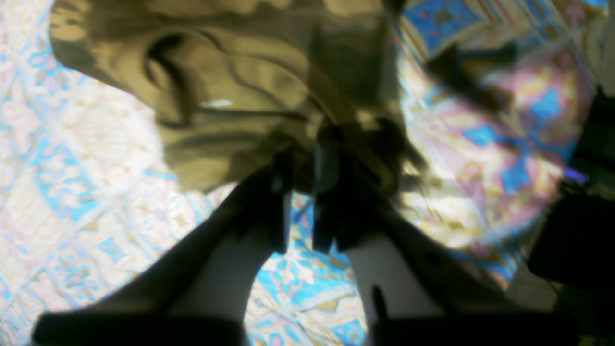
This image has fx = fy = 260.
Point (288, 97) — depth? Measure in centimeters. around 17.4 cm
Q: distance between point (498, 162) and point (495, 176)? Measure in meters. around 0.009 m
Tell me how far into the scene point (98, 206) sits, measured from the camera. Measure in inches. around 10.7 in
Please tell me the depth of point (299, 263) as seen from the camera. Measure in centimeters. around 21.9 cm
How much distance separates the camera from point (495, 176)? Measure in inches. around 6.5 in
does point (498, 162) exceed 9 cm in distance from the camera yes
